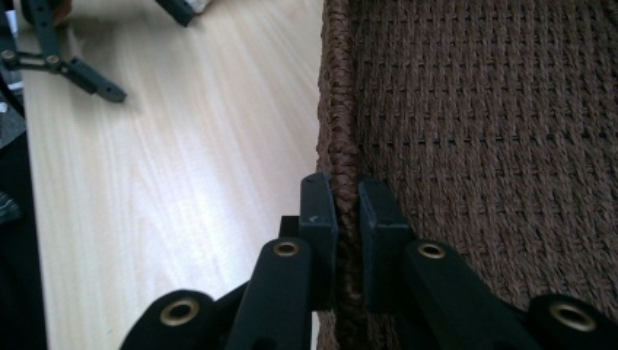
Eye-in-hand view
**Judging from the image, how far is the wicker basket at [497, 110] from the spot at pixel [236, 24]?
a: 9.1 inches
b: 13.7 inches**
a

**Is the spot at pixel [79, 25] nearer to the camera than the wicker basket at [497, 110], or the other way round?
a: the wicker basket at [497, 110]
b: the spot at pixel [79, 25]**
a

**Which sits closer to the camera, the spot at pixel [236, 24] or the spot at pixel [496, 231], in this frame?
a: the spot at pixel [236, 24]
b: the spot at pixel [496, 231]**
b

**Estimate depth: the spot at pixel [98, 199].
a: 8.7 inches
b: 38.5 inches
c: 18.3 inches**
a

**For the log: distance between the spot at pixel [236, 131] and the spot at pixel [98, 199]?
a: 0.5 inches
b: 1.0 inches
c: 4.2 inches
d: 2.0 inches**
c

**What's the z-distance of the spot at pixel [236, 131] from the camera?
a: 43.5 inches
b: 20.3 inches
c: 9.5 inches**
c

